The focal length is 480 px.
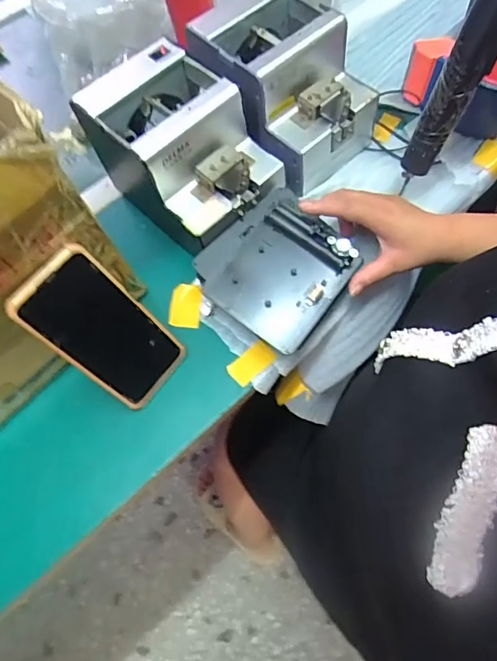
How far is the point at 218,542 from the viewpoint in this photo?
1.118 meters

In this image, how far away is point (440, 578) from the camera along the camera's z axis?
8.43 inches

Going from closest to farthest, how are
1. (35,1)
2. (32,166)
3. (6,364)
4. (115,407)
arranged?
(32,166), (6,364), (115,407), (35,1)

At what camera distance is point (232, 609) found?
1.067 m

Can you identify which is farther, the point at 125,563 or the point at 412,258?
the point at 125,563

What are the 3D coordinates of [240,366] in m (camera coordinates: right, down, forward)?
(-0.008, 0.036, 0.494)

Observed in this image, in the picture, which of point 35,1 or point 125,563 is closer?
point 35,1

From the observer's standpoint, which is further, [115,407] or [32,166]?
[115,407]

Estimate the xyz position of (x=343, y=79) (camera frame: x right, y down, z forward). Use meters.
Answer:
(0.108, -0.285, 0.516)

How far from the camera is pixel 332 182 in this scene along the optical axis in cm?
55.7

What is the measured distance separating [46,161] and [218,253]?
19.1 centimetres

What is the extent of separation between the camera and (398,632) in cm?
53.0

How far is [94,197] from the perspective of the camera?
60.9cm

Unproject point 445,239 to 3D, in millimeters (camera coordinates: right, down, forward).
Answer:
(200, -93, 469)

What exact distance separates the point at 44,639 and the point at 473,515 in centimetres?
115.3

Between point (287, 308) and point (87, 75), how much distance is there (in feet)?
1.603

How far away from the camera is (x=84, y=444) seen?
0.490 m

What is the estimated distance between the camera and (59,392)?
0.505 meters

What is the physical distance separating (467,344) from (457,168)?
1.097 ft

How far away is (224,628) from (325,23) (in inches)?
44.07

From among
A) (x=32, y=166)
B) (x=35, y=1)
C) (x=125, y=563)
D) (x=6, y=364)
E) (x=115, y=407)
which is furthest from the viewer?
(x=125, y=563)

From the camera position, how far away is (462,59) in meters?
0.410

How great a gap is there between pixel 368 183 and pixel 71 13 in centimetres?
41.6
